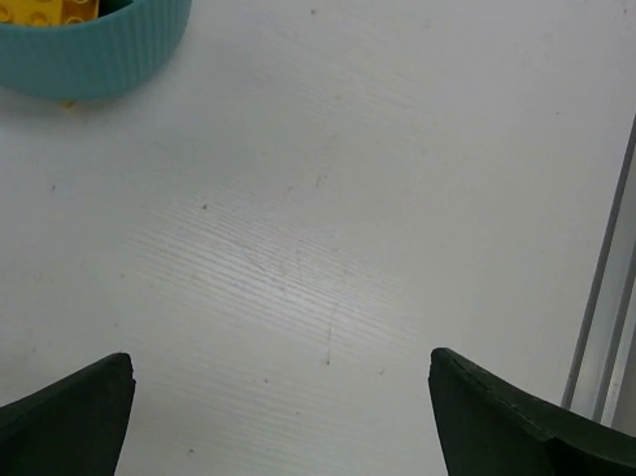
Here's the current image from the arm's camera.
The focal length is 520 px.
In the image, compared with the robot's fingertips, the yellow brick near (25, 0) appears higher.
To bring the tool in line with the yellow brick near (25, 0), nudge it left.
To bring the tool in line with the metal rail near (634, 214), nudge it right.
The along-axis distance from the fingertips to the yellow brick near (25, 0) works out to 6.7 inches.
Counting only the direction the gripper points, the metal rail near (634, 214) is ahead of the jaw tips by 9.2 inches.
